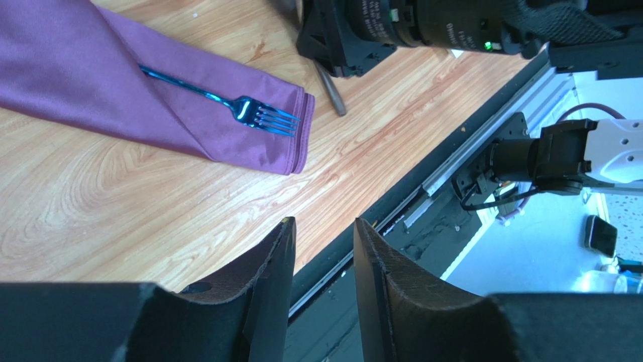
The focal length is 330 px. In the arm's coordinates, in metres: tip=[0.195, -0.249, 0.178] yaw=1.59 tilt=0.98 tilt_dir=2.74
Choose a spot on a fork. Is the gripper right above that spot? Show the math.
Fork: at (226, 102)
Where the gripper would land: (227, 201)
Offset right in the image ~ -0.006 m
Offset up in the image ~ 0.085 m
Image right, in the arm's axes = (cos(yaw), sin(yaw)) = (cos(1.59), sin(1.59)) = (-0.019, 1.000)
Image up, in the arm's axes = (-sin(yaw), cos(yaw)) = (-1.000, -0.019)
Move = offset right * image right + offset up * image up = -0.006 * (-0.019, 1.000) + 0.085 * (-1.000, -0.019) = (-0.085, -0.008) m
Goal = tip + move = (0.195, -0.249) + (-0.085, -0.008) = (0.110, -0.257) m
Distance to move = sqrt((-0.085)**2 + (-0.008)**2) = 0.085 m
Lined up (within 0.02 m)? 0.085 >= 0.02, so no
